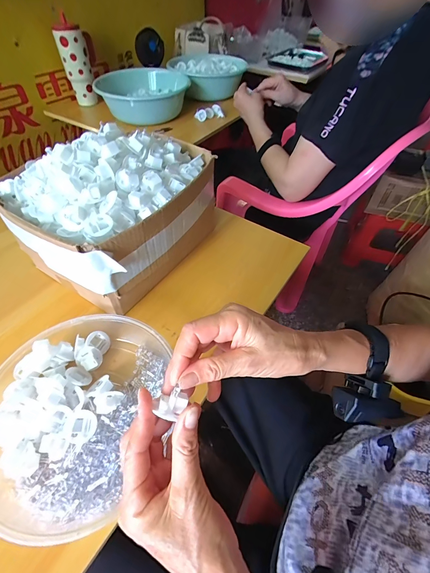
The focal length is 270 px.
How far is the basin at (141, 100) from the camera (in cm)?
91.0
